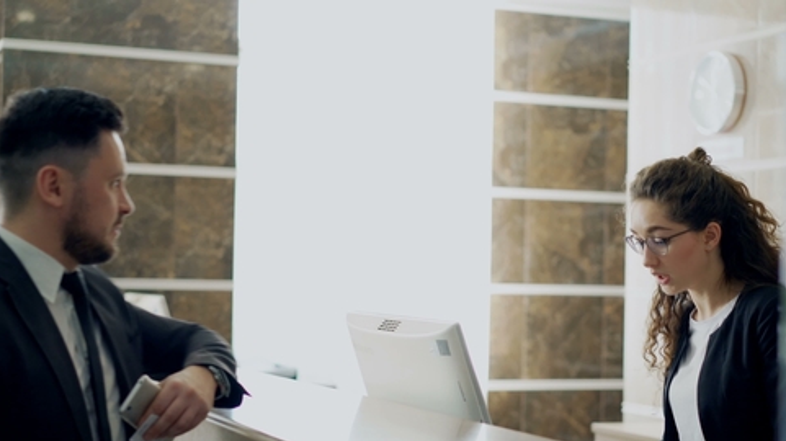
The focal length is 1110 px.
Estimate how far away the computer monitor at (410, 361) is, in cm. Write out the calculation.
Endpoints: (347, 314), (490, 422)
Actual size ~ 43.7 cm
Apparent size = sqrt((490 - 347)**2 + (422 - 314)**2) = 179 px
Depth = focal length * actual size / apparent size = 1110 * 43.7 / 179 = 271.0 cm
